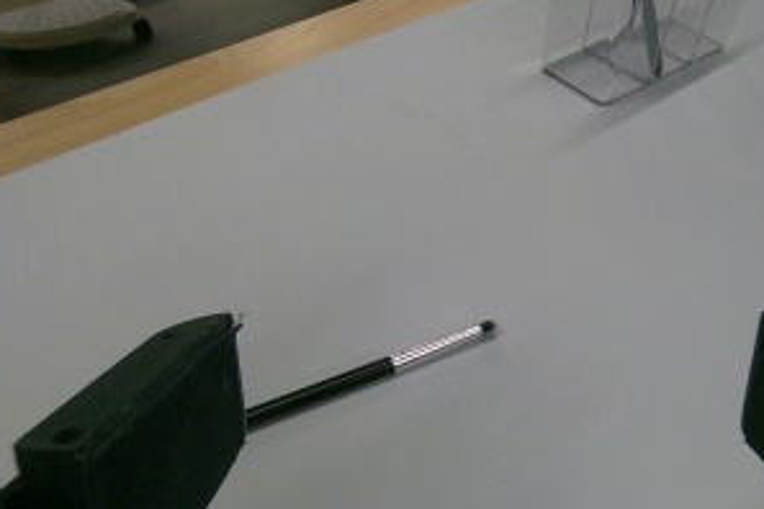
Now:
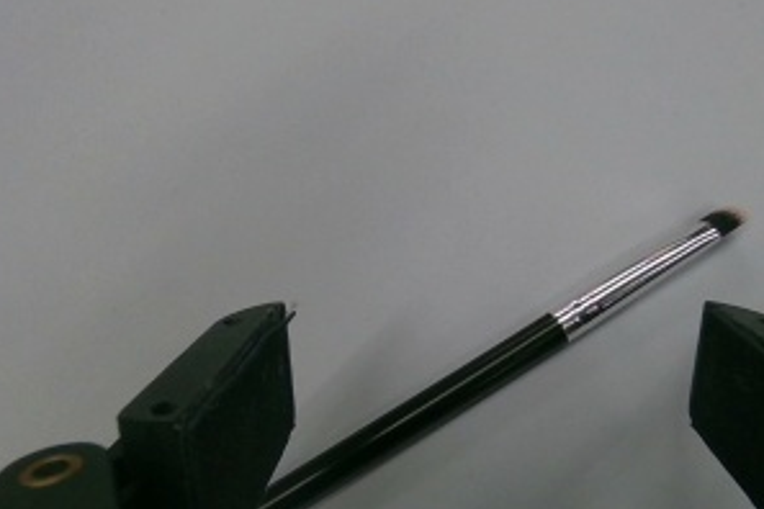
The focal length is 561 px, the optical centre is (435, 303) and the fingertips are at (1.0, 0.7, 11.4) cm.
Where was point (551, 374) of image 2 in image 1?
[382, 390]
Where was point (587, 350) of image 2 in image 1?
[405, 381]
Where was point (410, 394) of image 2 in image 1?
[292, 389]
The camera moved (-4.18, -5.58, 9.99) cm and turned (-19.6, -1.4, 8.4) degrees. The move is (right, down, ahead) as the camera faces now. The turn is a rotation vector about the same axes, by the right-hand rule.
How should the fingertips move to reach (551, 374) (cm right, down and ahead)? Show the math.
Same point in image 1: (382, 390)
Lens distortion: small
Without the rotation = (382, 390) rotated by (19.6, 1.4, -8.4) degrees = (395, 203)
Shift in y = 203 - 374 = -171 px
Pixels from centre = 203 - 303 = -100 px
Depth = (focal length × move down - pixels from centre × move ahead) / shift = (561 × (-5.58) - (-100) × 9.99) / (-171) = (-3130.38 - (-999)) / (-171) = -2131.38 / (-171) = 12.5 cm
Right of the camera = (x - centre x) × depth / focal length = (551 - 435) × 12.5 / 561 = 2.6 cm
Down from the camera = (y - centre y) × depth / focal length = (374 - 303) × 12.5 / 561 = 1.6 cm
Offset = (right, down, depth) - fingertips = (2.6, 1.6, 12.5) - (1.0, 0.7, 11.4) = (1.6, 0.9, 1.1) cm
Between the fingers? maybe
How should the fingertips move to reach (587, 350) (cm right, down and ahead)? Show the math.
Same point in image 1: (405, 381)
Lens distortion: small
Without the rotation = (405, 381) rotated by (19.6, 1.4, -8.4) degrees = (416, 190)
Shift in x = 416 - 587 = -171 px
Pixels from centre = 416 - 435 = -19 px
Depth = (focal length × move right - pixels from centre × move ahead) / shift = (561 × (-4.18) - (-19) × 9.99) / (-171) = (-2344.98 - (-189.81)) / (-171) = -2155.17 / (-171) = 12.6 cm
Right of the camera = (x - centre x) × depth / focal length = (587 - 435) × 12.6 / 561 = 3.4 cm
Down from the camera = (y - centre y) × depth / focal length = (350 - 303) × 12.6 / 561 = 1.1 cm
Offset = (right, down, depth) - fingertips = (3.4, 1.1, 12.6) - (1.0, 0.7, 11.4) = (2.4, 0.4, 1.2) cm
Between the fingers? maybe
